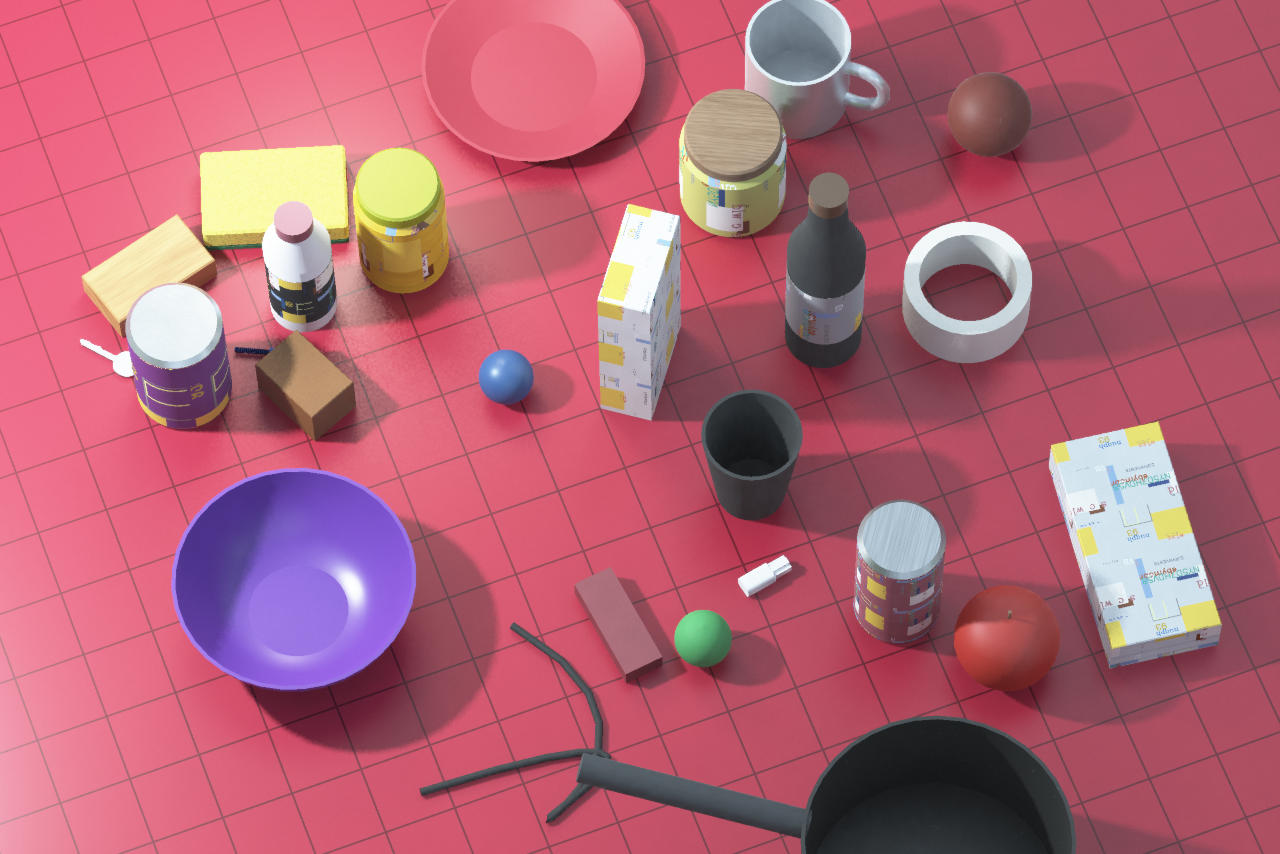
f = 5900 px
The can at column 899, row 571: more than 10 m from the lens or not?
No

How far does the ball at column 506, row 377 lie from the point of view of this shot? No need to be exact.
I'd say 4.5 m.

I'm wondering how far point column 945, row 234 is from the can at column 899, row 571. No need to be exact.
~0.3 m

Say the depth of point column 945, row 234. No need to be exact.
4.6 m or so.

